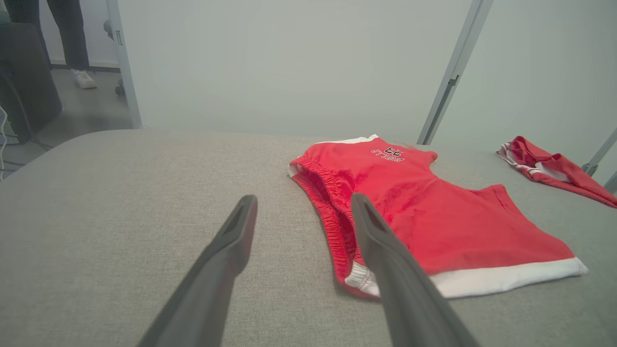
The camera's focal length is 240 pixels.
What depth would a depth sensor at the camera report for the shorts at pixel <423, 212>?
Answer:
Depth: 303 millimetres.
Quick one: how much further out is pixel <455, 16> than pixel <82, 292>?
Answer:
About 493 millimetres further away.
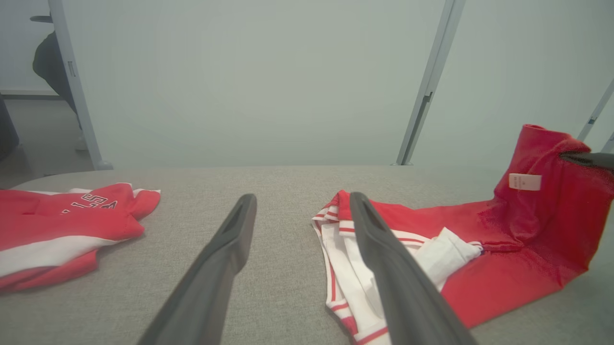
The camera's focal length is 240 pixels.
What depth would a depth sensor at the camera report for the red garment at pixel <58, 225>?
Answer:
Depth: 211 millimetres.
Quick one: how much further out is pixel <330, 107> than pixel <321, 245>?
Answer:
About 458 millimetres further away.
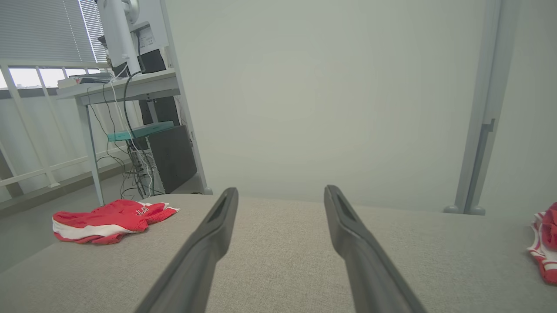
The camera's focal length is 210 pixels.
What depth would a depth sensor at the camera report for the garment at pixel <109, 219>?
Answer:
Depth: 449 millimetres.
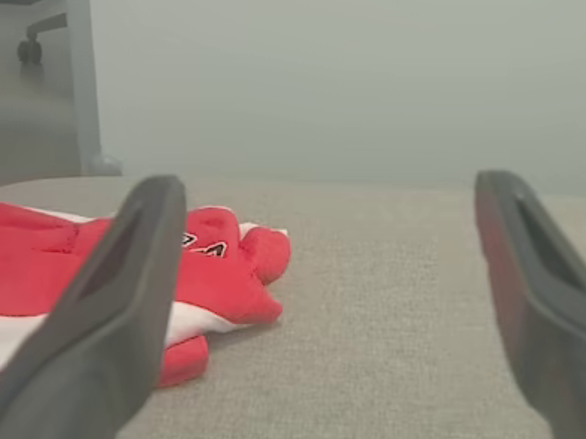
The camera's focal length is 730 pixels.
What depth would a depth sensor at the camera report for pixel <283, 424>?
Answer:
Depth: 309 millimetres.
